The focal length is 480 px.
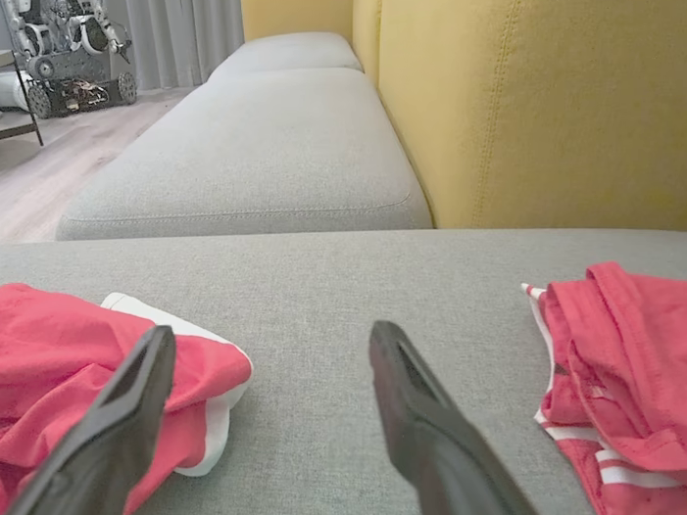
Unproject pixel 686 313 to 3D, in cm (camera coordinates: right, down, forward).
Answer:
(18.5, 3.2, 28.8)

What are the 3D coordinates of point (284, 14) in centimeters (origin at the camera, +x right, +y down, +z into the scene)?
(-33.6, -135.2, 277.3)

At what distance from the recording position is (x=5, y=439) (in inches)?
8.37

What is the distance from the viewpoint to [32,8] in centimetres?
312.8

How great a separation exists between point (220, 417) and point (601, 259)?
361 millimetres

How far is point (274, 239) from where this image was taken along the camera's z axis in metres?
0.493

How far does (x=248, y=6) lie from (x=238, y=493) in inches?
119.37

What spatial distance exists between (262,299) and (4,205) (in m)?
1.758

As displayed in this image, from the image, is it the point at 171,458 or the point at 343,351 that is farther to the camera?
the point at 343,351

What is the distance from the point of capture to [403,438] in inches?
3.33

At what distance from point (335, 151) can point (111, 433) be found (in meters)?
0.752

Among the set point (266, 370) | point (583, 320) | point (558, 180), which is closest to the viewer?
point (583, 320)

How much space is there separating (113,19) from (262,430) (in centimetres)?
404.0

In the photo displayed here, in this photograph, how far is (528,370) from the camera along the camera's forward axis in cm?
31.4

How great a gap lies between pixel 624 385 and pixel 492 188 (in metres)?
0.393

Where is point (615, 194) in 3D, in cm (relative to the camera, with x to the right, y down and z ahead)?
(30.6, -7.0, 60.6)

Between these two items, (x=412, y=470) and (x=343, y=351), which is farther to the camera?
(x=343, y=351)

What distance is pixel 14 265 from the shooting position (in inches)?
17.64

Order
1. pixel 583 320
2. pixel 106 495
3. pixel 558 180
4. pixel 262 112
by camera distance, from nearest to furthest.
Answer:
pixel 106 495, pixel 583 320, pixel 558 180, pixel 262 112

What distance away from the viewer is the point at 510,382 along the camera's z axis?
30.4 cm

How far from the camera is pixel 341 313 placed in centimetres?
36.0

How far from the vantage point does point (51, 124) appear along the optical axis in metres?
2.772

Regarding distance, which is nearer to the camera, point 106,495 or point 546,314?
point 106,495
